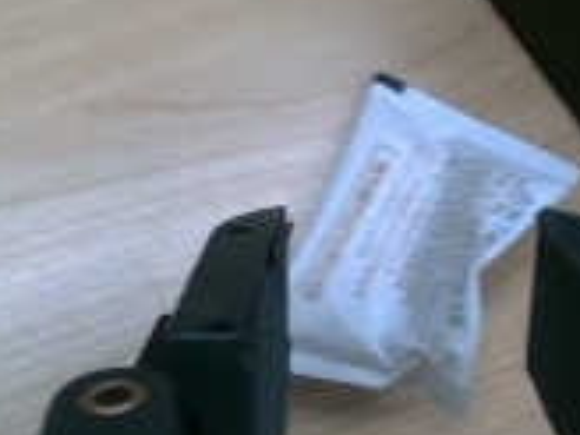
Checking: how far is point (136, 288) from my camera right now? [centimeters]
13.8 cm
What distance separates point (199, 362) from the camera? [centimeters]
7.3 cm
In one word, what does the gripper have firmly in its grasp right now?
Nothing
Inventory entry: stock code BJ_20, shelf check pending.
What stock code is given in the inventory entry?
The stock code is BJ_20.
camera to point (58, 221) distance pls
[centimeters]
14.1 cm
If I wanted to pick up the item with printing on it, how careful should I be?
Grip gently to avoid tearing it.
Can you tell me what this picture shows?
A white packet with blurry printing lies on a light wood-grain surface, with the black jaws of a gripper in the foreground.
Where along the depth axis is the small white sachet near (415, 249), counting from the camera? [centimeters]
13.7 cm
